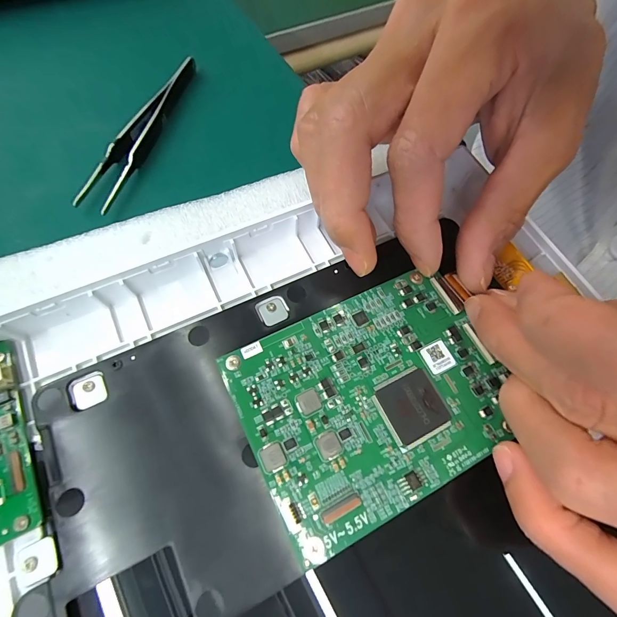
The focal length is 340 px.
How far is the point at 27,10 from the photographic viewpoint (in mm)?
221

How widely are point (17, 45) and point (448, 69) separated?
0.280 meters

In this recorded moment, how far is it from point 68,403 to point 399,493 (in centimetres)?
11.4

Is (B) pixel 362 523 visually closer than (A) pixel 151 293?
Yes

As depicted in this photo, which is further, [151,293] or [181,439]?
[151,293]

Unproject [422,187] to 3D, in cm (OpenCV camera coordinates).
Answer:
(3.7, -3.9, 10.7)

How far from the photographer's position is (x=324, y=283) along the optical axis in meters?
0.139

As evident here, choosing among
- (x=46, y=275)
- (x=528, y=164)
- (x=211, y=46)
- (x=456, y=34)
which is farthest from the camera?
(x=211, y=46)

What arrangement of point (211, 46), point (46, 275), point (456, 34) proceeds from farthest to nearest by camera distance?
point (211, 46) → point (46, 275) → point (456, 34)

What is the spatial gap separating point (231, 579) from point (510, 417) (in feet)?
0.311

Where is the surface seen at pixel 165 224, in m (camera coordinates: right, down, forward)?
(-0.065, -0.038, 0.153)

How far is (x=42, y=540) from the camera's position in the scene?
0.328 ft

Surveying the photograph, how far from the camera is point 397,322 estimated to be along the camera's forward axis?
0.421 ft

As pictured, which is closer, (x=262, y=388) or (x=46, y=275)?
(x=262, y=388)

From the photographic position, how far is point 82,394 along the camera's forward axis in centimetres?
11.6

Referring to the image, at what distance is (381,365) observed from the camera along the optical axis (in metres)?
0.122

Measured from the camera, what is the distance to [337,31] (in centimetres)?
31.9

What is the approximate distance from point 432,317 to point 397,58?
8.8 centimetres

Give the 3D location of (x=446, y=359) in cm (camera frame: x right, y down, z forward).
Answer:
(5.1, 1.9, 12.4)

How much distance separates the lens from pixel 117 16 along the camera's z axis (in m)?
0.251

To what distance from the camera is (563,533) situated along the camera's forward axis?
0.277ft

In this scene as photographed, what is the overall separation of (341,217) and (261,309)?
0.048m

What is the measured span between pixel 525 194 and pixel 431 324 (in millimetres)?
58
